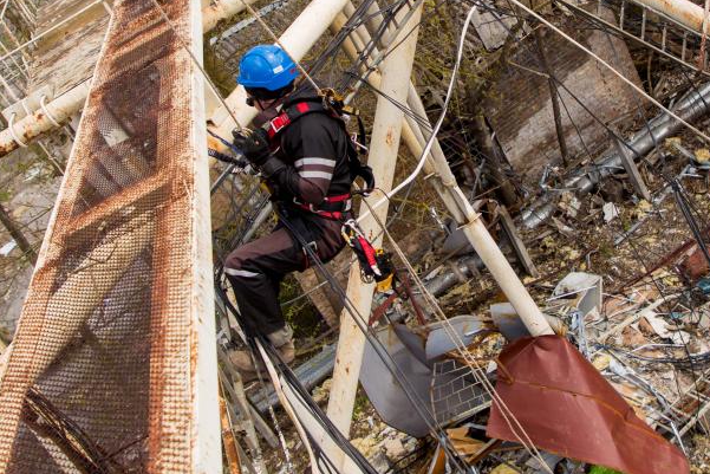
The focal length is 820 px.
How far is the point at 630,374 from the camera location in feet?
25.4

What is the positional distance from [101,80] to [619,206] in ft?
26.3

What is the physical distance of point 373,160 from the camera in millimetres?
5797

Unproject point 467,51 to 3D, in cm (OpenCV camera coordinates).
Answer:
(152, -250, 1072)

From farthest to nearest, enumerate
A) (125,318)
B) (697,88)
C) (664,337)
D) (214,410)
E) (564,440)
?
(697,88) > (664,337) > (564,440) > (125,318) > (214,410)

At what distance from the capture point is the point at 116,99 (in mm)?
4107

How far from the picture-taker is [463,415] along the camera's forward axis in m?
7.86

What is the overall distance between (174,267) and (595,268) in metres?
8.11

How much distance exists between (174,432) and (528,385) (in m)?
5.24

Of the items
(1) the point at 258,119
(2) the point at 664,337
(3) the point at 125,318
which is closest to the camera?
(3) the point at 125,318

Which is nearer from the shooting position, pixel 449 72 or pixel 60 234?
pixel 60 234

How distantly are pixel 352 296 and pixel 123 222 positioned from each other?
2803 millimetres

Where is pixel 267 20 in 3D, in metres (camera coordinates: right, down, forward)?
(-1.13, -2.82, 10.56)

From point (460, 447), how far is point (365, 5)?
4.72 m

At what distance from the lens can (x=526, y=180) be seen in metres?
11.6

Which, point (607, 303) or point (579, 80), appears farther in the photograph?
point (579, 80)

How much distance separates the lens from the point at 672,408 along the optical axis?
23.9 ft

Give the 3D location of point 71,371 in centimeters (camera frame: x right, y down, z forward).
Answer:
(-91, 43, 282)

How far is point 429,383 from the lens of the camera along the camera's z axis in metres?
8.07

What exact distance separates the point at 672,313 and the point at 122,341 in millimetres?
6933

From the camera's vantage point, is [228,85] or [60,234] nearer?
[60,234]

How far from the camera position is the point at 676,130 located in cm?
1106

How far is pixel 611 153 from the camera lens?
1108cm
